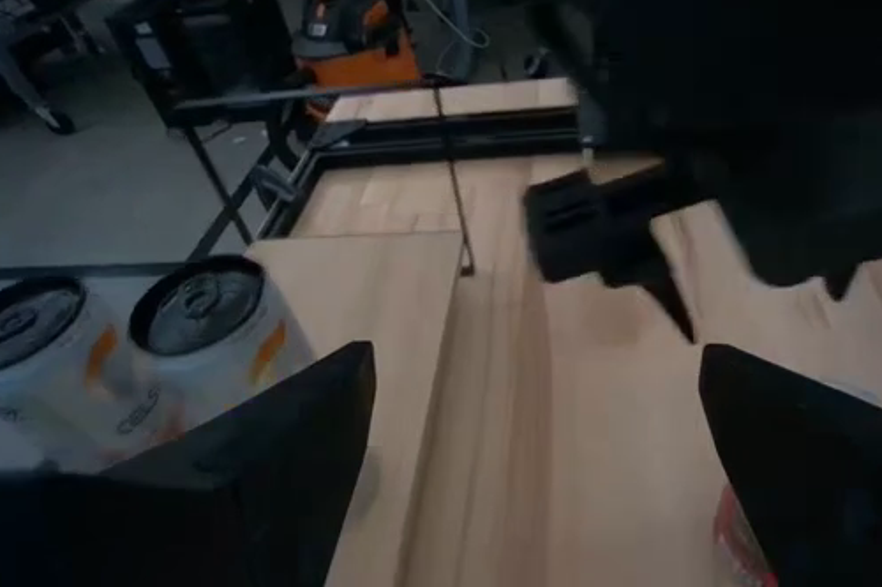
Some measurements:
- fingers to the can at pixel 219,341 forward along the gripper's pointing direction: 8.9cm
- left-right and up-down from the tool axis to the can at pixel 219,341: 11.2cm to the left, 3.8cm down
